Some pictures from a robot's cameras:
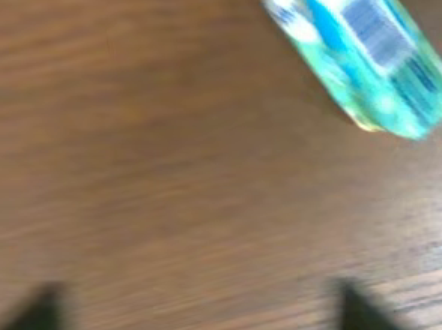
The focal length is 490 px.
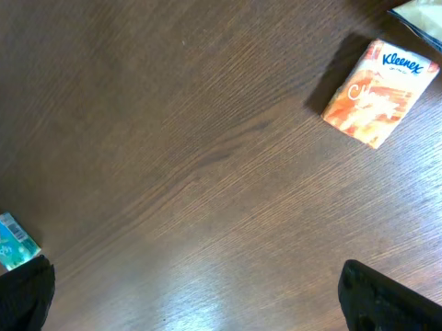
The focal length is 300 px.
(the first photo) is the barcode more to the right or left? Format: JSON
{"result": "right"}
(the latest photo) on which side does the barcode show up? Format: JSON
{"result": "left"}
